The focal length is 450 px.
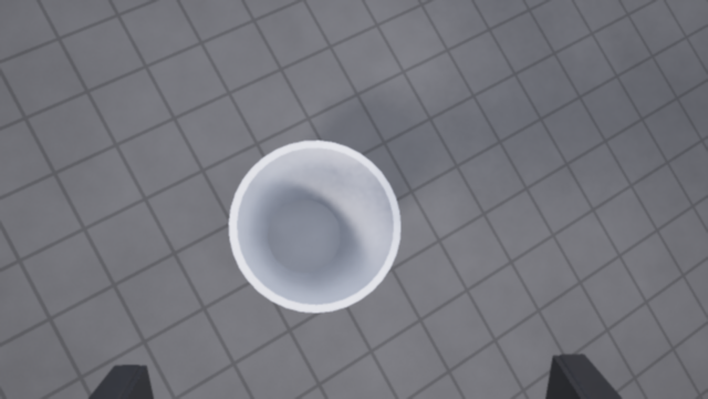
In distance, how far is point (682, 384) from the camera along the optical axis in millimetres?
314

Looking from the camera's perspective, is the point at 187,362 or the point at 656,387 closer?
the point at 187,362

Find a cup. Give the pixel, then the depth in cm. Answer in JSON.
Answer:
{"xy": [314, 227], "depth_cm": 28.1}

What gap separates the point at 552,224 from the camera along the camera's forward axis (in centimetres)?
31.4

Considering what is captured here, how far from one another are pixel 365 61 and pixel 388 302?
161 millimetres

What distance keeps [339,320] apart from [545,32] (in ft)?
0.84

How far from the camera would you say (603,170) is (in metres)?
0.33

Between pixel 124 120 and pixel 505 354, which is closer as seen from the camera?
pixel 124 120

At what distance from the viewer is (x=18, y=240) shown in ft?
0.84

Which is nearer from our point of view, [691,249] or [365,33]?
[365,33]

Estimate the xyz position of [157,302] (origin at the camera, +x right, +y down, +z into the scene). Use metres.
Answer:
(-0.116, 0.061, 0.264)

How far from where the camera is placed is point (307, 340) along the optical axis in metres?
0.28

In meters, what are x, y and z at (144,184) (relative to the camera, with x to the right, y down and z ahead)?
(-0.126, -0.009, 0.271)

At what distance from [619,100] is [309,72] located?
230 millimetres

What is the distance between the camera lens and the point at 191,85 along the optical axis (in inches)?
11.19

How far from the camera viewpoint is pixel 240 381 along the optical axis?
0.27 m

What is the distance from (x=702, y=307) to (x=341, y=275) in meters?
0.28

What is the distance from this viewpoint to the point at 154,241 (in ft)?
0.88
